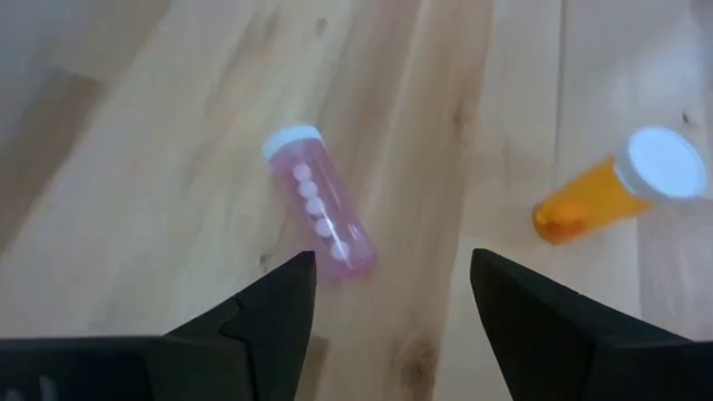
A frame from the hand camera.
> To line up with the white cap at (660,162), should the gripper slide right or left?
Right.
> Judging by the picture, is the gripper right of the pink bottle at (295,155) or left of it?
Right.
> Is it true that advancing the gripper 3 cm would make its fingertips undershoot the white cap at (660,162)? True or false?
False.
